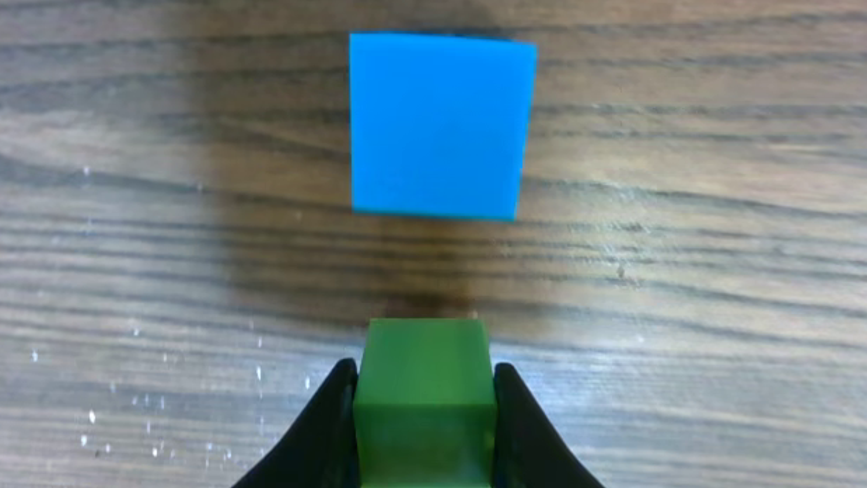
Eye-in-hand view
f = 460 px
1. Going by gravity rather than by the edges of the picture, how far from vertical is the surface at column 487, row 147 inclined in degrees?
80
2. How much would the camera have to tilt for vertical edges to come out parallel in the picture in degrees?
65
